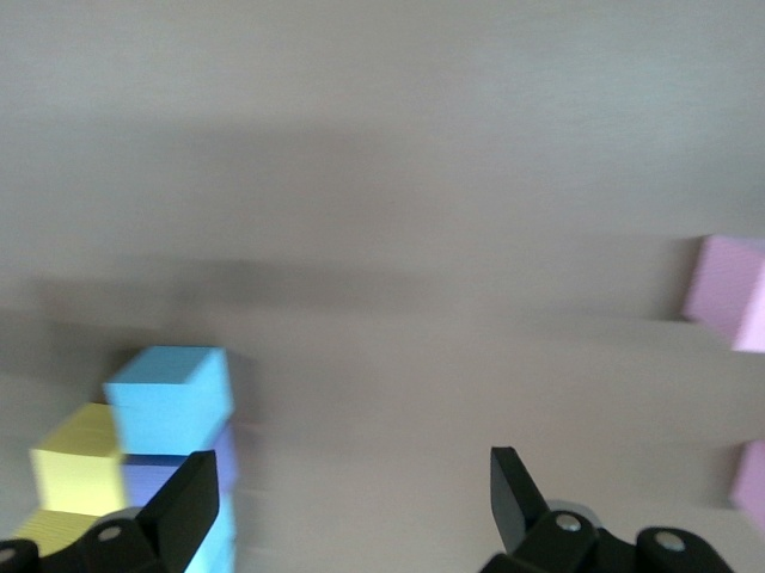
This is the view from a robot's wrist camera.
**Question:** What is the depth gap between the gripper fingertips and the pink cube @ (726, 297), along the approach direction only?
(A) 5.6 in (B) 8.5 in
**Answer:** (A)

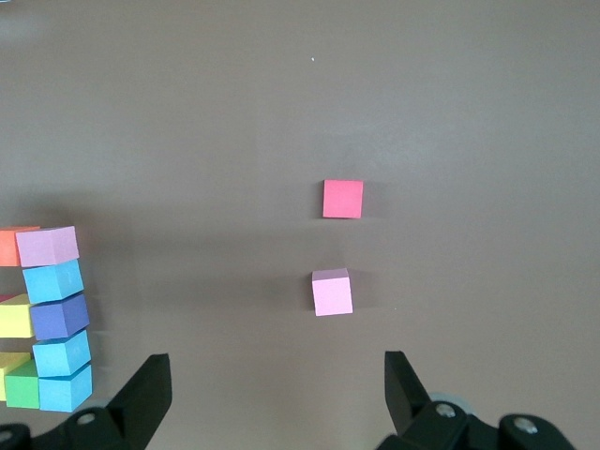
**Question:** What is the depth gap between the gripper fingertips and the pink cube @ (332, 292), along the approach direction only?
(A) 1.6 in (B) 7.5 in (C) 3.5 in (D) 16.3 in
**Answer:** (D)

